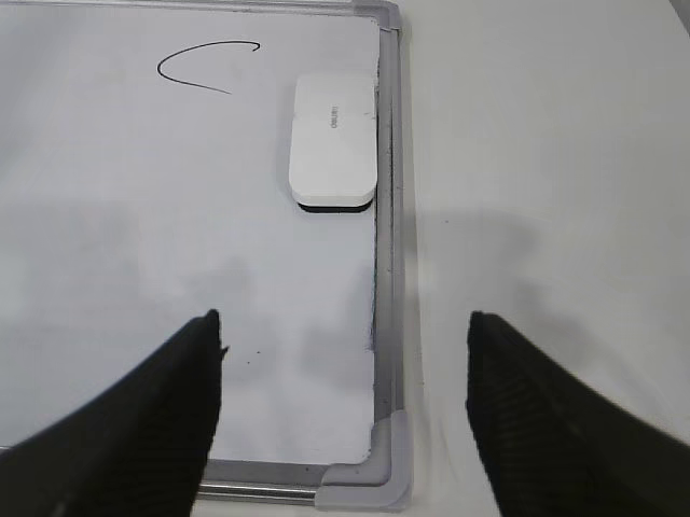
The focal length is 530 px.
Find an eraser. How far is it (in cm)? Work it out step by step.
Location: (333, 137)
Edges: (291, 141), (376, 141)
Apparent size = 376 - 291 = 85 px
Actual size ≈ 6.5 cm
Depth = focal length × actual size / apparent size = 530 × 6.5 / 85 = 40.5 cm
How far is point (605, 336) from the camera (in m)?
0.337
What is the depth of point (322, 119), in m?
0.421
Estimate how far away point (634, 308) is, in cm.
34.8
